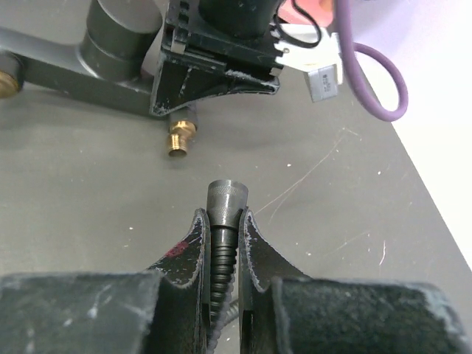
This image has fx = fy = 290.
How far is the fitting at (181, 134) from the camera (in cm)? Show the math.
Actual span: about 3.4 cm
Edges: (181, 120), (181, 156)
Span in pixels = 156 - 120 = 36 px
Depth = focal length * actual span / span in pixels = 290 * 3.4 / 36 = 27.4 cm
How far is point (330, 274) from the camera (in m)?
0.34
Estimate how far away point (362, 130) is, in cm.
49.5
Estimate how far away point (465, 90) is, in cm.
47.4
